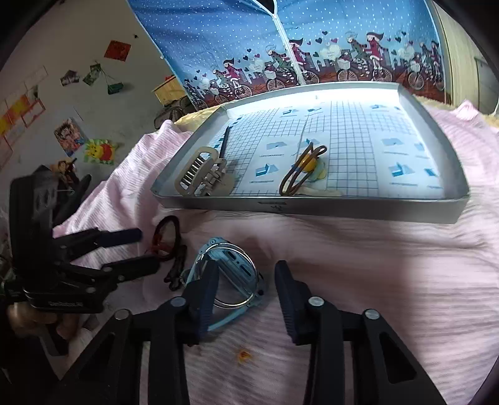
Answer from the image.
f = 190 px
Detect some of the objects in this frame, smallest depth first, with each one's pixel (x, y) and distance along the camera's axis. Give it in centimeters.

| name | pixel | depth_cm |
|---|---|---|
| blue hair claw clip | [233, 263] | 12.4 |
| silver metal bangle | [218, 303] | 12.8 |
| brown hair tie | [297, 168] | 17.0 |

